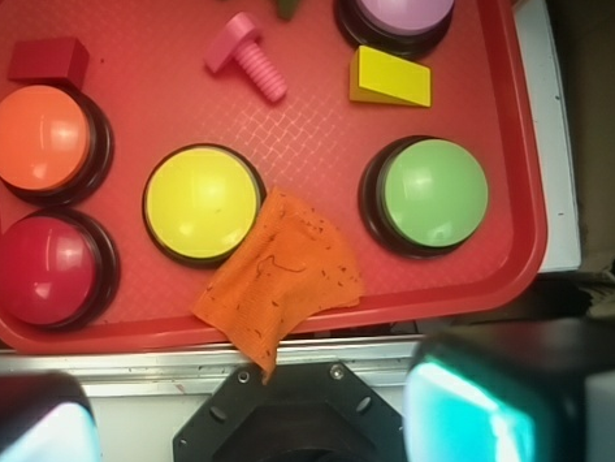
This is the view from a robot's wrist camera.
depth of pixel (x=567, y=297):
33.3 centimeters.
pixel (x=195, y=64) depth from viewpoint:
30.0 centimeters.
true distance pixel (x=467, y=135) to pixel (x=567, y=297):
14.3 centimeters.
